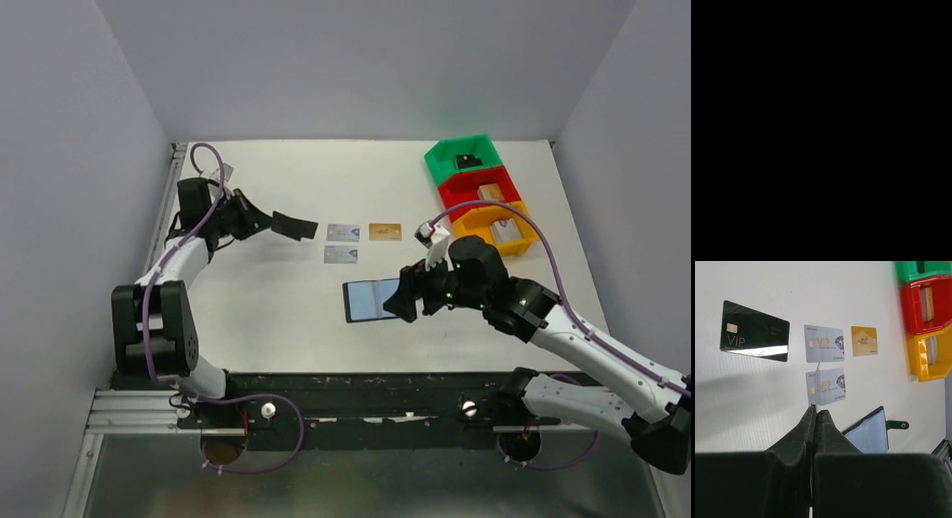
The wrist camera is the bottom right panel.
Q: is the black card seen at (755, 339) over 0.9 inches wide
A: yep
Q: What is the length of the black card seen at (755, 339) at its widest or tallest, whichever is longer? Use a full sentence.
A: At full length, the black card seen at (755, 339) measures close to 3.3 inches.
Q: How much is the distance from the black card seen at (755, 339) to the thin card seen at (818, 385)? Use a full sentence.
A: The estimated distance from the thin card seen at (818, 385) to the black card seen at (755, 339) is 4.6 inches.
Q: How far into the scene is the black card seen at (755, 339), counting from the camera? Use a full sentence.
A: In camera coordinates, the black card seen at (755, 339) has a depth of 9.9 inches.
